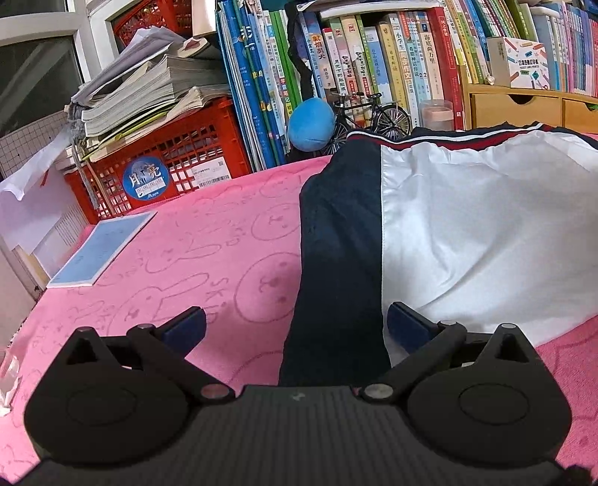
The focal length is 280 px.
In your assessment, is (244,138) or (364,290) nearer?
(364,290)

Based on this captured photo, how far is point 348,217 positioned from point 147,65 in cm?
34.5

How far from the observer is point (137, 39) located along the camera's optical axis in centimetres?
24.9

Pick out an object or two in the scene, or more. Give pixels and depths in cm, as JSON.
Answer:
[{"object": "miniature bicycle", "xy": [370, 115], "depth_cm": 39.4}, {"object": "light blue booklet", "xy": [101, 248], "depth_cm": 35.4}, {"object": "navy-and-white jacket", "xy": [467, 224], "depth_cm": 16.5}, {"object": "red plastic crate", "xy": [164, 164], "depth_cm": 39.2}, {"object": "pink bunny-print cloth", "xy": [209, 239], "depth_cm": 28.2}, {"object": "blue plush ball", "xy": [310, 125], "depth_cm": 34.8}]

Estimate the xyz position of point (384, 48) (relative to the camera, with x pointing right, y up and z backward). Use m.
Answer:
(0.135, 0.305, -0.348)

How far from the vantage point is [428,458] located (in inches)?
1.39

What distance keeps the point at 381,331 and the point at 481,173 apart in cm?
18.6

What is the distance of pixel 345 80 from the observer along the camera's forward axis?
14.57 inches

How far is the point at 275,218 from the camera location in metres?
0.284

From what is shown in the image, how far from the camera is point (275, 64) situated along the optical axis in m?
0.334

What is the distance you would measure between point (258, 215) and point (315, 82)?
226 mm

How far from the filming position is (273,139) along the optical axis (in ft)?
1.271

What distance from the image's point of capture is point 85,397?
44mm

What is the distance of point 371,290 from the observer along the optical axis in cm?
14.4

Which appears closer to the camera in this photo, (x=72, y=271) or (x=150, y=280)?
(x=150, y=280)

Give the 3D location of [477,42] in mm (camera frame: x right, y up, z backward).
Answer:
(322, 358, -323)

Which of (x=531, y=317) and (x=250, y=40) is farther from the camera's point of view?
(x=250, y=40)

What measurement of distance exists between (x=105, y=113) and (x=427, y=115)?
19.42 inches
